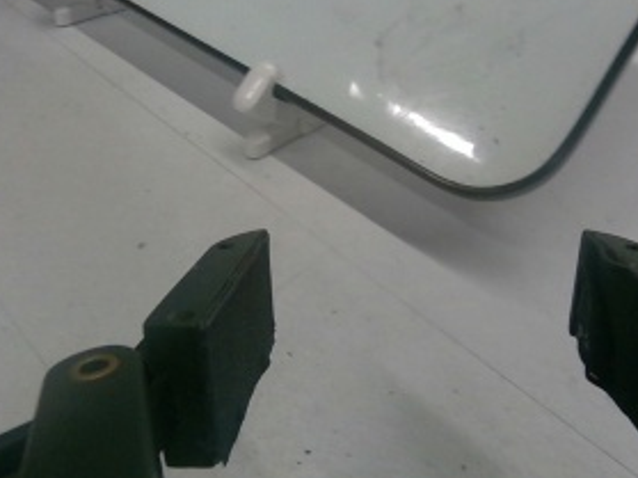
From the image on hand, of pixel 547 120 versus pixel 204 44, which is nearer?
pixel 547 120

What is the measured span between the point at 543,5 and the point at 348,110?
7.5cm

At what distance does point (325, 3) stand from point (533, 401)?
165mm

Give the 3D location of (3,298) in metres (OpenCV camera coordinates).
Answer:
(-0.104, 0.020, 0.178)

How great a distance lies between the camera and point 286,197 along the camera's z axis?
205mm

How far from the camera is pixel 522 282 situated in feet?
0.566

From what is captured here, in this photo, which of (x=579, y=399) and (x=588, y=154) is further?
(x=588, y=154)

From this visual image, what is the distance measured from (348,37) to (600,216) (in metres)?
0.125

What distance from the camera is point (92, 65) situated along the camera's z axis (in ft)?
0.901

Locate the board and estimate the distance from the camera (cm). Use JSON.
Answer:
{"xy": [513, 181], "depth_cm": 15.3}

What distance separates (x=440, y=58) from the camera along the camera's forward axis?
0.171 meters

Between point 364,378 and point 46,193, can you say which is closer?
point 364,378

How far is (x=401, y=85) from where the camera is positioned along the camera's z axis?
0.177 m

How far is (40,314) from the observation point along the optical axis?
0.173 metres

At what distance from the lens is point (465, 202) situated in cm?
20.0

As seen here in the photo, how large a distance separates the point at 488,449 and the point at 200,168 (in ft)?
0.513

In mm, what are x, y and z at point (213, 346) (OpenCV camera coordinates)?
(-15, 15, 73)

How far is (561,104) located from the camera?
5.86 inches
